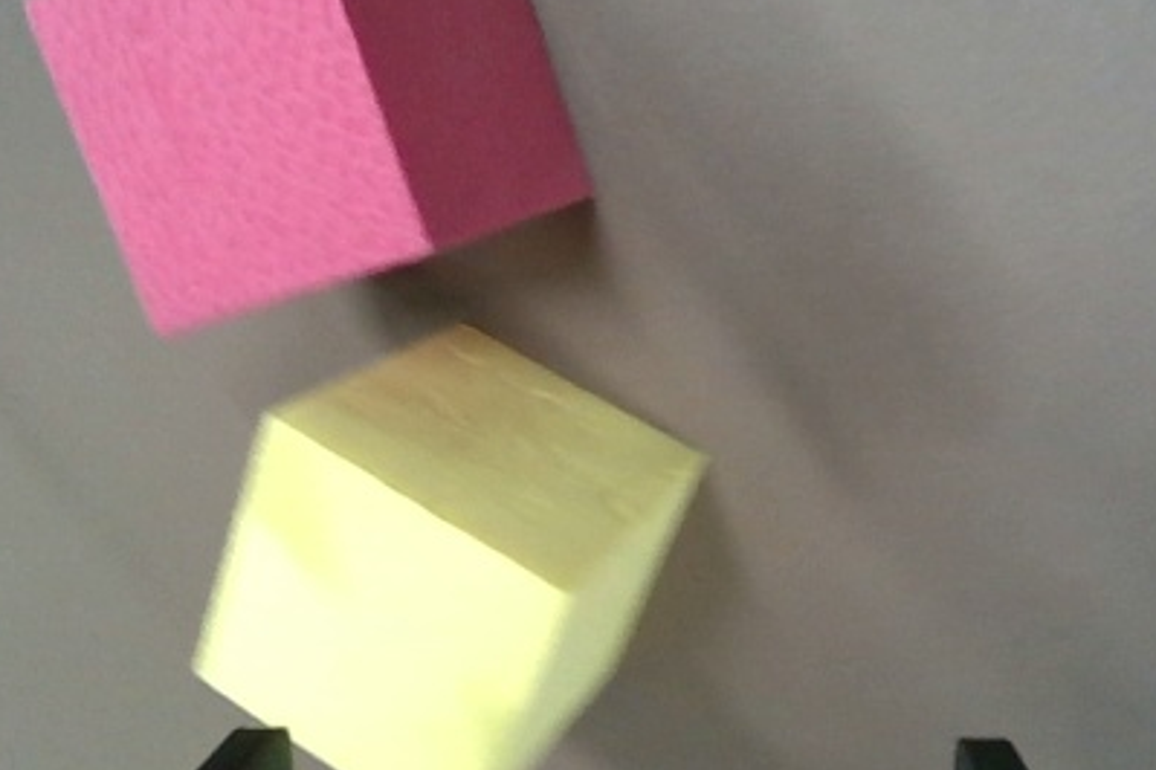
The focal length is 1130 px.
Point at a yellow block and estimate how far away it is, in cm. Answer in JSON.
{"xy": [450, 534], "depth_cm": 17.8}
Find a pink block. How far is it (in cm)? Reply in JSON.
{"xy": [302, 76], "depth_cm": 16.8}
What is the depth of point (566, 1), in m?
0.211
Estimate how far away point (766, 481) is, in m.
0.226
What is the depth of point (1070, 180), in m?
0.191
